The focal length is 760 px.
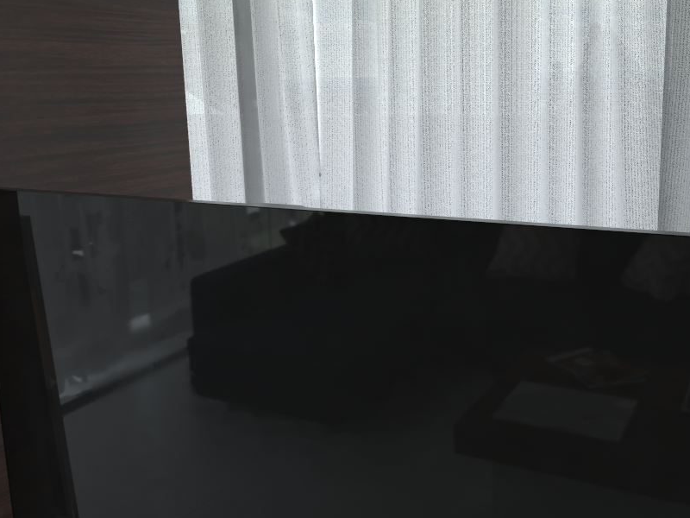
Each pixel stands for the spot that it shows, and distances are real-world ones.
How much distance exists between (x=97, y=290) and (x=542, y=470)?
28.6 inches

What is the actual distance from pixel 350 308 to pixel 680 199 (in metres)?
1.35

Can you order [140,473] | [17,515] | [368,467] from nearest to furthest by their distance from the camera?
1. [368,467]
2. [140,473]
3. [17,515]

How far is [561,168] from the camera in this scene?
2.16 meters

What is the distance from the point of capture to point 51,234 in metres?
1.25

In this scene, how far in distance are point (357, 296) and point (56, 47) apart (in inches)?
37.8

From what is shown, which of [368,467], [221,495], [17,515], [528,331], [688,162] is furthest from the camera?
[688,162]

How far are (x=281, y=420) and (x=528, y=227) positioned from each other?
461 millimetres

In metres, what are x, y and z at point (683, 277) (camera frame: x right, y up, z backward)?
(0.34, -0.02, -0.76)

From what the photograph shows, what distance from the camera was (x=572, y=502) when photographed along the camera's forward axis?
0.88 metres

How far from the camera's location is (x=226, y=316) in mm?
1092

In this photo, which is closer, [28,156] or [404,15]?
[28,156]

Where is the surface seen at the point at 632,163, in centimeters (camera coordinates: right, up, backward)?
(79, 26, -204)

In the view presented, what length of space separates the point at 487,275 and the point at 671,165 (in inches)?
52.0

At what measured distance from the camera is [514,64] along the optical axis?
6.98 ft

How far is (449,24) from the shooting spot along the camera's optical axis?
7.39 feet

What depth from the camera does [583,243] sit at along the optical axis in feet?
2.65

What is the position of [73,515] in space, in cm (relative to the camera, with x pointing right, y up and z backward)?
(-47, -44, -138)

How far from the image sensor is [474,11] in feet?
7.18

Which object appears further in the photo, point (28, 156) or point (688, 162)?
point (688, 162)

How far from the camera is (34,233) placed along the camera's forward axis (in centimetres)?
127

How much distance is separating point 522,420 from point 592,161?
135 cm

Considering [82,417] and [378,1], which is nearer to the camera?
[82,417]
